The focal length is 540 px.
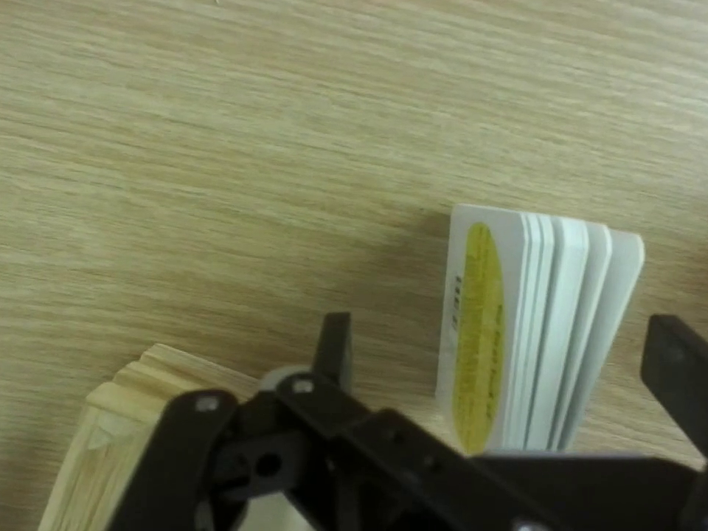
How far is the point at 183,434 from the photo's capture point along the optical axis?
10.1cm

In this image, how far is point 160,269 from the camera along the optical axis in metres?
0.239

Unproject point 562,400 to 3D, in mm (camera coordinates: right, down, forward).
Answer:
(55, 36, 139)

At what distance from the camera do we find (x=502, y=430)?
14.0 cm

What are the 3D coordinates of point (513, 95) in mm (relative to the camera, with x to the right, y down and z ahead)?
(68, -72, 226)

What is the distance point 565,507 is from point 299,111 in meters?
0.187

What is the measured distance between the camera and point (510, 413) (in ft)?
0.456

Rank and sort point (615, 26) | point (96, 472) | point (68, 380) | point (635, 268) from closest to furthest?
1. point (635, 268)
2. point (96, 472)
3. point (615, 26)
4. point (68, 380)

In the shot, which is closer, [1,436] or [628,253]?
[628,253]

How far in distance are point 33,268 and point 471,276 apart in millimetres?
183

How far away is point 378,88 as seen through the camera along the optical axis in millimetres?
227

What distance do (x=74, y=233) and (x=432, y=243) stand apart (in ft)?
0.495

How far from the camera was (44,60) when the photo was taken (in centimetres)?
22.7

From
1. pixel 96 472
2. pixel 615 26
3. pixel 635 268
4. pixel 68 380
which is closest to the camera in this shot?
pixel 635 268

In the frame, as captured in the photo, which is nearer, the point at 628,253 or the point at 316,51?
the point at 628,253

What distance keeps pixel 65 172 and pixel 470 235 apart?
0.167m

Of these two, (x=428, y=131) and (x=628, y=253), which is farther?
(x=428, y=131)

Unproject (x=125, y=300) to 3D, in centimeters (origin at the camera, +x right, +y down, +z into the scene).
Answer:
(-9.7, 1.5, 24.1)

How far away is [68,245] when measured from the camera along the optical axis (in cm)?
23.8

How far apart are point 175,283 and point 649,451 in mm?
231

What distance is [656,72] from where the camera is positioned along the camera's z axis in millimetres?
223

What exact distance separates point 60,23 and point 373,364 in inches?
7.41

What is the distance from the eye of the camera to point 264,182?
0.233m
